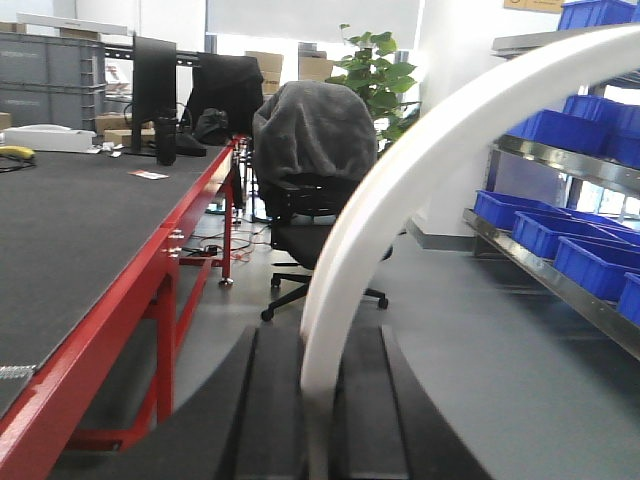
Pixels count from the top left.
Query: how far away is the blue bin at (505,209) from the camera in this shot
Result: Approximately 282cm.
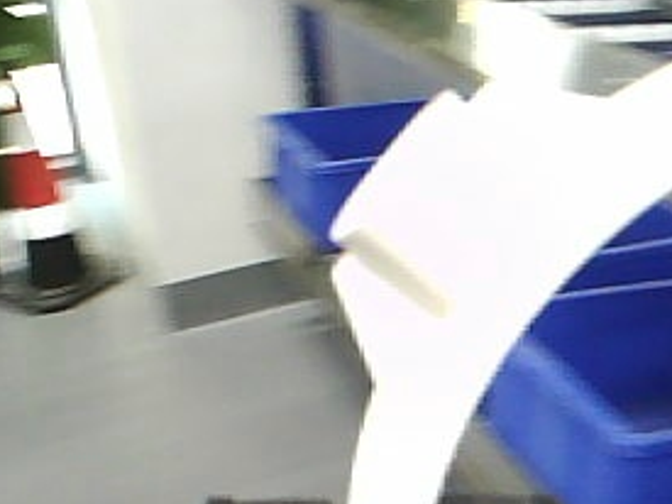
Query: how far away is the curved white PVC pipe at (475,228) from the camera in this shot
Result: Approximately 13cm.
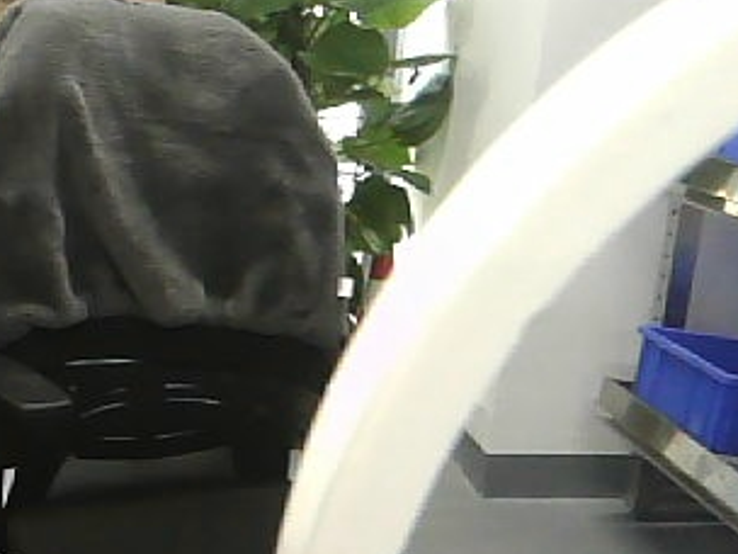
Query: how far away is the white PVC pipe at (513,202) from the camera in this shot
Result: Approximately 8cm.
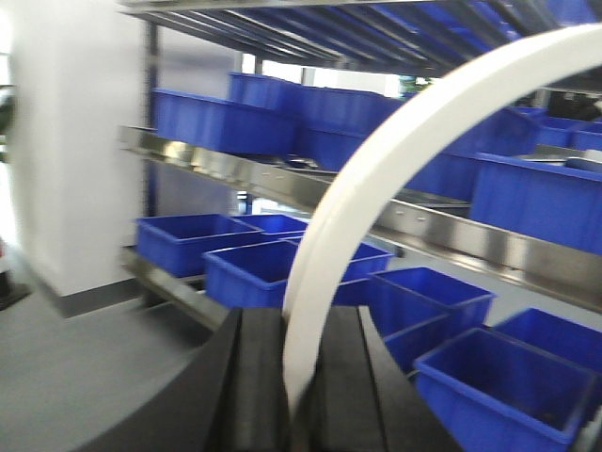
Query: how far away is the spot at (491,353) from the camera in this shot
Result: Approximately 138cm.
